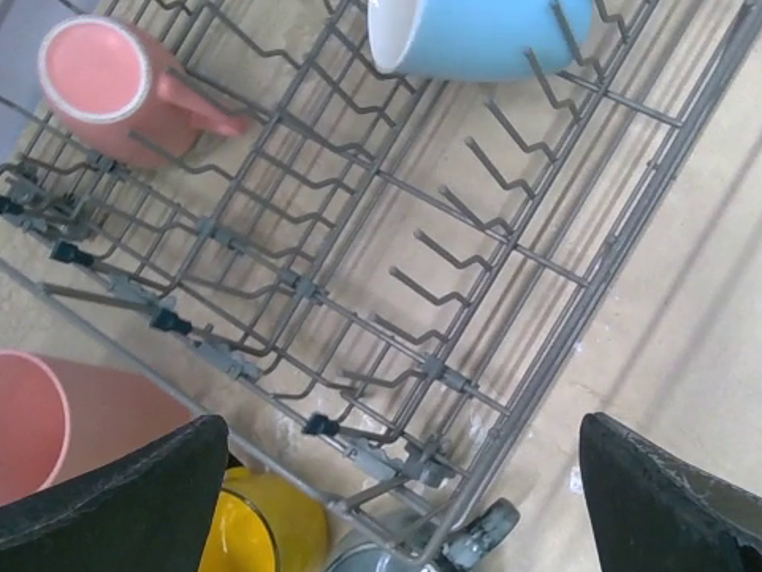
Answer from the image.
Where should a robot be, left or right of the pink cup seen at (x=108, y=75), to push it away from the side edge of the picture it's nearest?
Left.
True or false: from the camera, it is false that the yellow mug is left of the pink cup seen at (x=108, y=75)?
True.
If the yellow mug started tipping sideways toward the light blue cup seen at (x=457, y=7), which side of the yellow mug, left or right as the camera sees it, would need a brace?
Right.
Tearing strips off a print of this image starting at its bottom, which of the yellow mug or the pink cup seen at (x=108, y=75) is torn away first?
The yellow mug.
